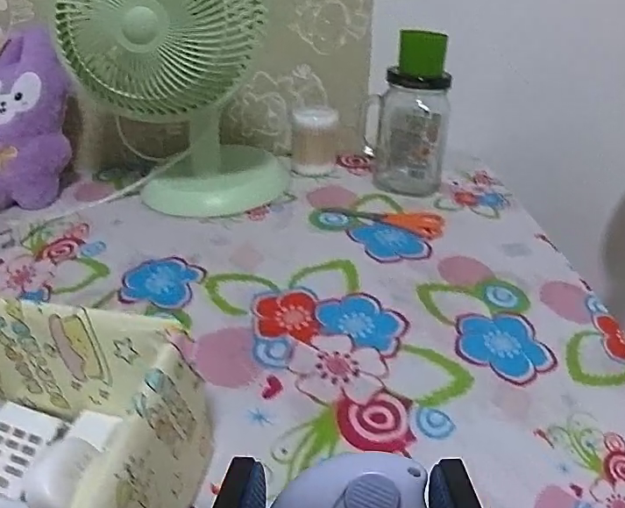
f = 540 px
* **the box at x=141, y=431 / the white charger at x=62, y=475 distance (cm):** 5.1
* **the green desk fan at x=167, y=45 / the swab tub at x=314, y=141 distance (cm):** 24.6
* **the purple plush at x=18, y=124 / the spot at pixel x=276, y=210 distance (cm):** 32.3
